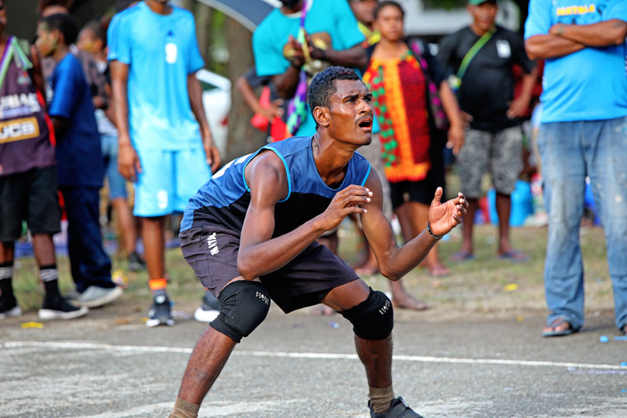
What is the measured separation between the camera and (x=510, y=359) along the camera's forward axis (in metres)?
9.97

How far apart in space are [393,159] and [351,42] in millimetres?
1719

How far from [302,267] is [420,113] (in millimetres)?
6999

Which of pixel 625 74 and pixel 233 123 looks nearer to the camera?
pixel 625 74

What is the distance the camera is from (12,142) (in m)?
13.1

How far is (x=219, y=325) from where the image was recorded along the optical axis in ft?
22.6

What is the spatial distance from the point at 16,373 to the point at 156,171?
302 cm

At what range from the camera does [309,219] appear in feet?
25.4

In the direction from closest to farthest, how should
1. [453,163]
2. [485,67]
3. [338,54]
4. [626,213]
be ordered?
[626,213]
[338,54]
[485,67]
[453,163]

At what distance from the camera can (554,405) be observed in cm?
799

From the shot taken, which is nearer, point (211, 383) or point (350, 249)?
point (211, 383)

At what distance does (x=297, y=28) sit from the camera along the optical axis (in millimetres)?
13320

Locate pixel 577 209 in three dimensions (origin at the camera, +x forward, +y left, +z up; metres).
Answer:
(10.89, -1.61, 0.00)

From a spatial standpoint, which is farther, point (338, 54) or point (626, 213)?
point (338, 54)

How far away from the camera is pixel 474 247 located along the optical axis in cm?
1941

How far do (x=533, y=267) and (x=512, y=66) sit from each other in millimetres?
2306

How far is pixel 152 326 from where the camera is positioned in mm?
12734

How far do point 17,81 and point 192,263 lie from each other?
590 centimetres

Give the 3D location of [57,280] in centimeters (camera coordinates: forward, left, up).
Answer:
(1348, 193, -54)

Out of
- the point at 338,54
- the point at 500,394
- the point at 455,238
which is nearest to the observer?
the point at 500,394

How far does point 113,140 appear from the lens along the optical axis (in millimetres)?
18219

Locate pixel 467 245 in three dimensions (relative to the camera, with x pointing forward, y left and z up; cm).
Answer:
(1762, -152, -36)

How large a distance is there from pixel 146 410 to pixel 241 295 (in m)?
1.56
